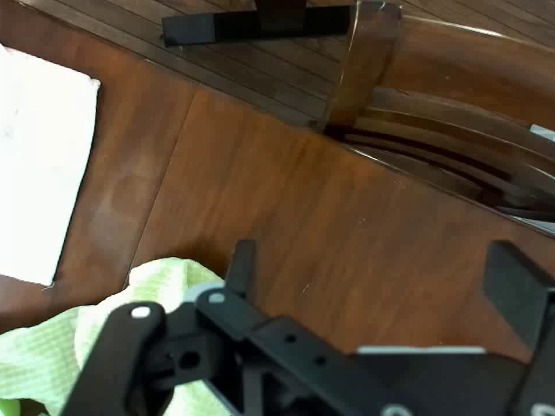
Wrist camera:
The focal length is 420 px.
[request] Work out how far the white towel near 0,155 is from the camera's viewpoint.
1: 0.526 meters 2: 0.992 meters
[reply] 1
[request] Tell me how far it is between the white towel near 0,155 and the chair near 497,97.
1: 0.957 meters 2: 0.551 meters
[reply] 2
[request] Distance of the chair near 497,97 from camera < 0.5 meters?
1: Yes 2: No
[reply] 1
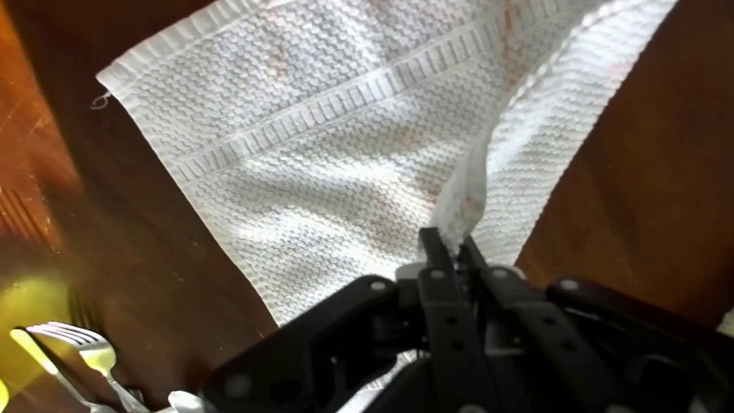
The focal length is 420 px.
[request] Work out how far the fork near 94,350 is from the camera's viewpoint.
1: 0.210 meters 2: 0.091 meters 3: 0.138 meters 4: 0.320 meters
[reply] 4
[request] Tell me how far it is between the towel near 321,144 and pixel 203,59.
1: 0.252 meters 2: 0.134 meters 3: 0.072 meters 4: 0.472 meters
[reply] 3
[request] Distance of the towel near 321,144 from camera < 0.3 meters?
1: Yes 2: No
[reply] 1
